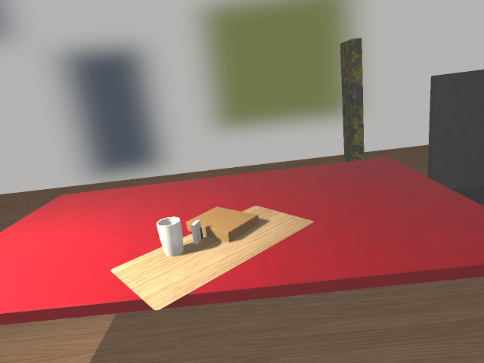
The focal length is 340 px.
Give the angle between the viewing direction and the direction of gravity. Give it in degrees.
74

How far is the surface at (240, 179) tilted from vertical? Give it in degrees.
90

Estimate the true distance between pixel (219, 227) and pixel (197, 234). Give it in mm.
60

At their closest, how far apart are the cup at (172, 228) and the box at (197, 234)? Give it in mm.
29

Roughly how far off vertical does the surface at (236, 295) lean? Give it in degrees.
0

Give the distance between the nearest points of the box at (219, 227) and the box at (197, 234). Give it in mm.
14

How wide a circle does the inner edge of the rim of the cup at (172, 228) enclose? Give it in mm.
49

